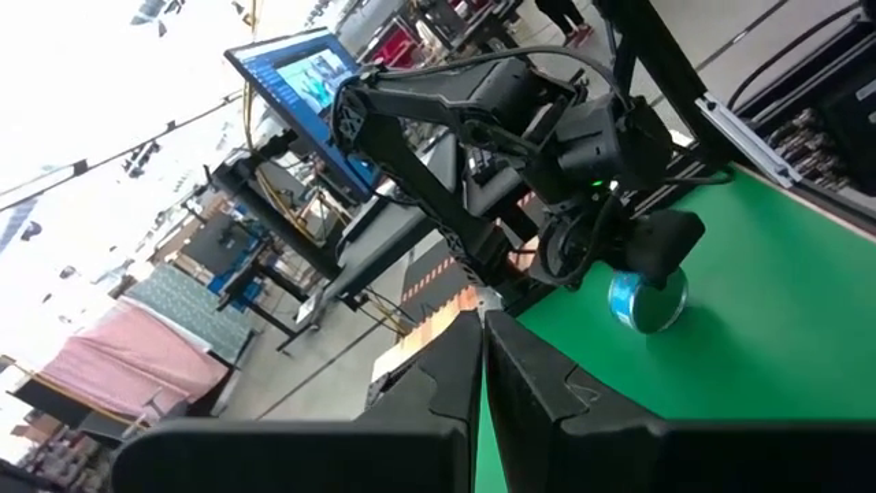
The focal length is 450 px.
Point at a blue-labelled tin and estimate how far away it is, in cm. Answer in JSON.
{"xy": [646, 307], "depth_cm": 47.1}
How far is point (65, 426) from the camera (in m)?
4.14
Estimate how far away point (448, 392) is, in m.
0.07
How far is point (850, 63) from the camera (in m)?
0.53
